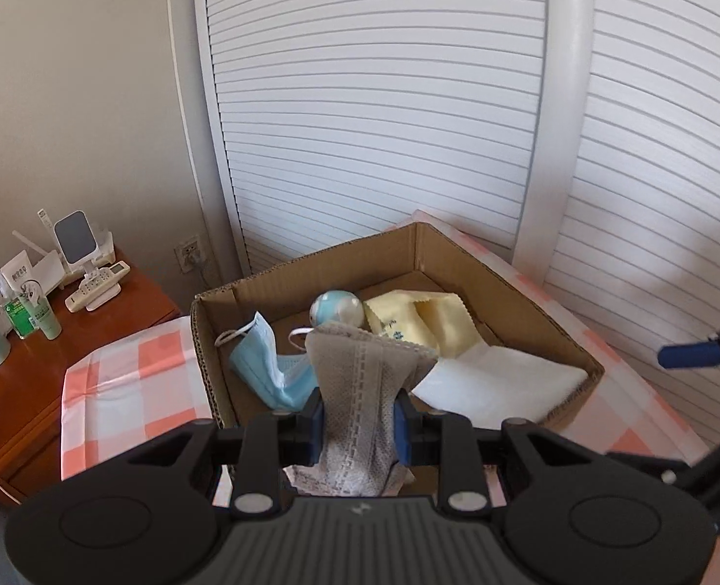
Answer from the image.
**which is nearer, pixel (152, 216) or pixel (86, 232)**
Pixel (86, 232).

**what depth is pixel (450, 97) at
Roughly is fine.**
About 0.43 m.

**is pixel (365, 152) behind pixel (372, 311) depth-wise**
Yes.

